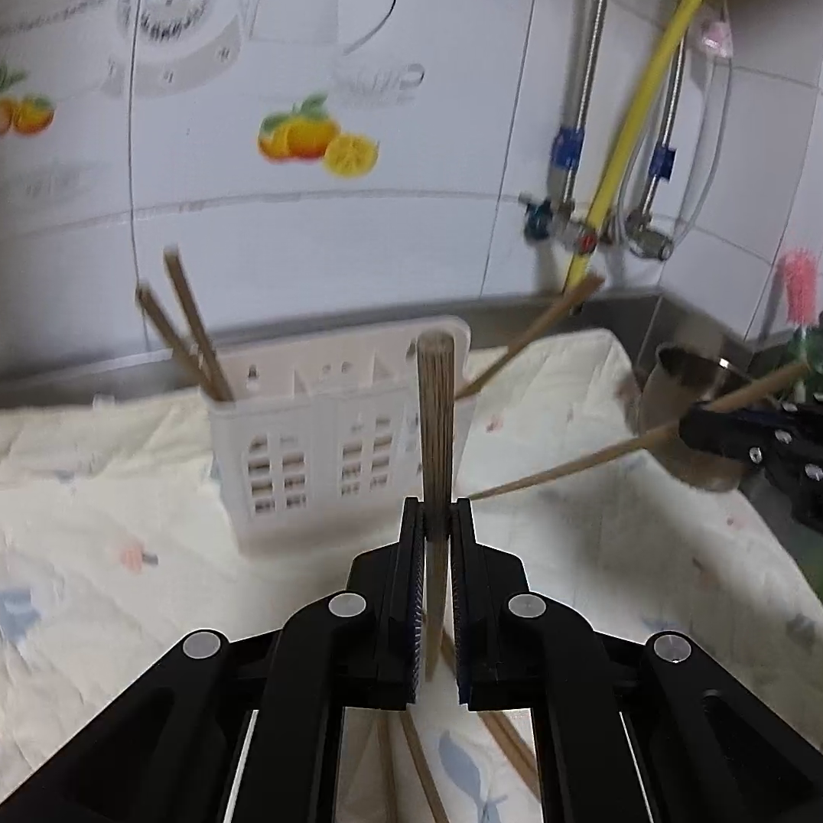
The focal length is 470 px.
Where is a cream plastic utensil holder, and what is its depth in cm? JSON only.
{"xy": [317, 442], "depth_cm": 28.3}
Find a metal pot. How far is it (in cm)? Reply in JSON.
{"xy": [673, 398], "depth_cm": 43.6}
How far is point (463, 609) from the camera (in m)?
0.08
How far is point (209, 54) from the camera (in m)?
0.24
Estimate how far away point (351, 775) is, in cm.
20.2
